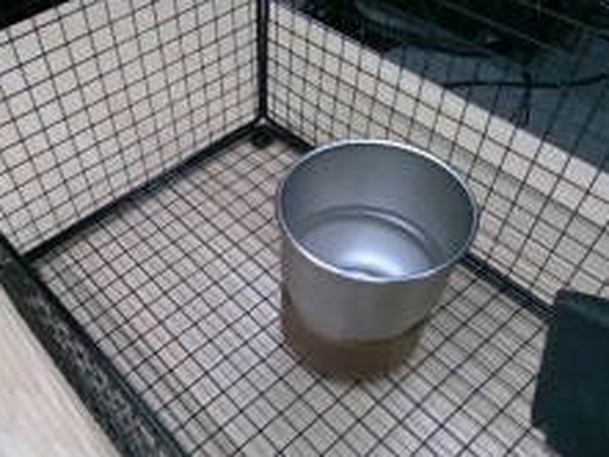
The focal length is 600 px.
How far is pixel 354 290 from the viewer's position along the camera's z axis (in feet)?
0.750

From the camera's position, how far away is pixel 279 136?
1.343ft

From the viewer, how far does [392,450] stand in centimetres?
27.0

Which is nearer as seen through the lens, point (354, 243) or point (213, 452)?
point (213, 452)

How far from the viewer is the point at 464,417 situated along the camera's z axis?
284mm

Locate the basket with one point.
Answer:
(92, 108)

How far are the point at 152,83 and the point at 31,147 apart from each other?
10.7cm

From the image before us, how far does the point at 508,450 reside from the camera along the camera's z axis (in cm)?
27.5

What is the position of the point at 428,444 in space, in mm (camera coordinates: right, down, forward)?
(54, 96, 274)

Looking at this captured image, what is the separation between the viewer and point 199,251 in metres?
0.343

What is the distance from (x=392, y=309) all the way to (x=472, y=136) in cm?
21.3

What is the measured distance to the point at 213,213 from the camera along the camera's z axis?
0.359m

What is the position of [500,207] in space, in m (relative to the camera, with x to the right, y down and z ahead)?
(0.111, -0.011, 0.377)

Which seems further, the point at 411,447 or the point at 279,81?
the point at 279,81

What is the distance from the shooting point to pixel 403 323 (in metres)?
0.251

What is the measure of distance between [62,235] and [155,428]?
209 millimetres

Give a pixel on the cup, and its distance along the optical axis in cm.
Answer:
(373, 243), 31.2 cm

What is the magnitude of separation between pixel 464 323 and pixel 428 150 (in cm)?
13.6

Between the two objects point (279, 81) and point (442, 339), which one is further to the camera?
point (279, 81)
